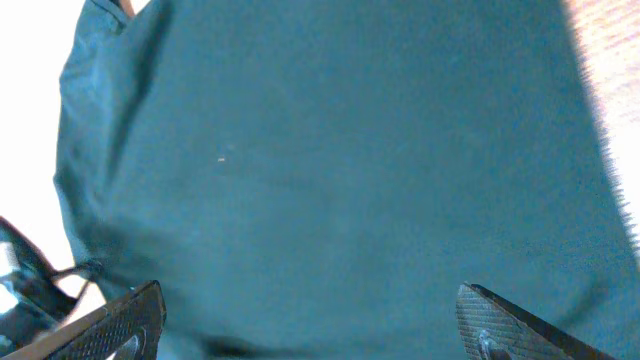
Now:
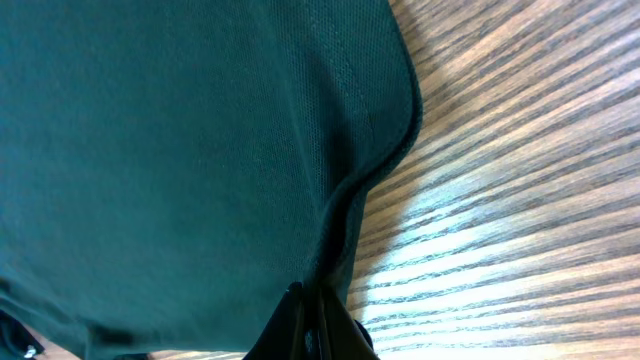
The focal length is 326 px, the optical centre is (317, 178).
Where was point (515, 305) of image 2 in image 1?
out of view
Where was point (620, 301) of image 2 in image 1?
out of view
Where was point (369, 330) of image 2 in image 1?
out of view
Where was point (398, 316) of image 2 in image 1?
out of view
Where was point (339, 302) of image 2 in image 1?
on the gripper
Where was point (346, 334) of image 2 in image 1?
on the gripper
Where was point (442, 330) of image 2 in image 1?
out of view
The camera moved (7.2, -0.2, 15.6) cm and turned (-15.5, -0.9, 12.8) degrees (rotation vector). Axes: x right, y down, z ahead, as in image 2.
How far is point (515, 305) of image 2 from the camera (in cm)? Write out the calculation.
Match in image 1: out of view, so can't triangulate
Depth ≈ 11.5 cm
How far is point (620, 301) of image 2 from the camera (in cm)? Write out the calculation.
Match in image 1: out of view, so can't triangulate
Depth ≈ 9.9 cm
